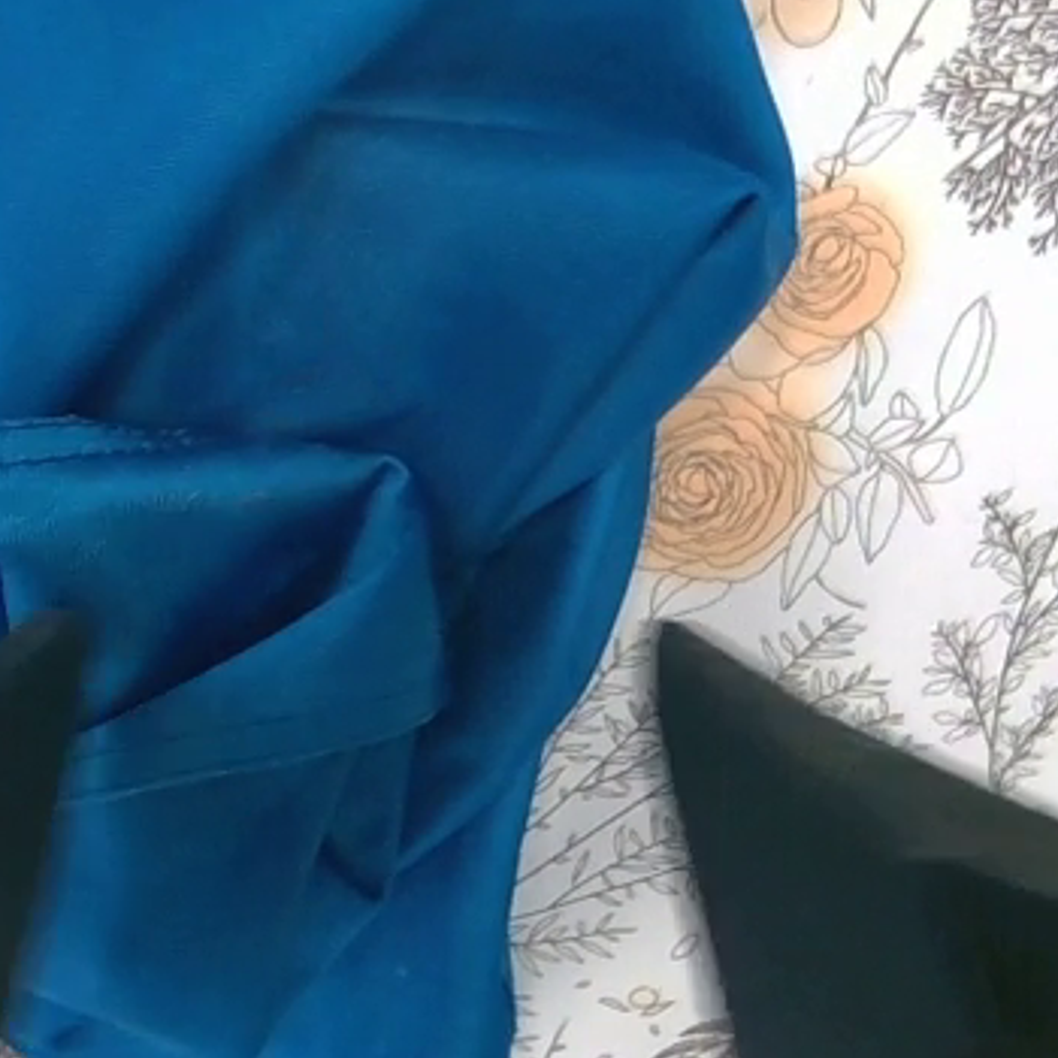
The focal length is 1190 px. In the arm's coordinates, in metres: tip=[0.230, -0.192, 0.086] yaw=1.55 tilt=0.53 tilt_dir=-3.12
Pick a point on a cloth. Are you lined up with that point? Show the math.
Cloth: at (231, 279)
Where the gripper would land: (366, 582)
Offset right in the image ≈ -0.019 m
Offset up in the image ≈ 0.041 m
Image right, in the arm's axes = (cos(yaw), sin(yaw)) = (cos(1.55), sin(1.55)) = (0.021, 1.000)
Image up, in the arm's axes = (-sin(yaw), cos(yaw)) = (-1.000, 0.021)
Move = offset right × image right + offset up × image up = -0.019 × (0.021, 1.000) + 0.041 × (-1.000, 0.021) = (-0.041, -0.018) m
New position = tip + move = (0.230, -0.192) + (-0.041, -0.018) = (0.189, -0.210) m
Length of the move = √((-0.041)² + (-0.018)²) = 0.045 m
Lined up (within 0.02 m)? 0.045 ≥ 0.02, so no
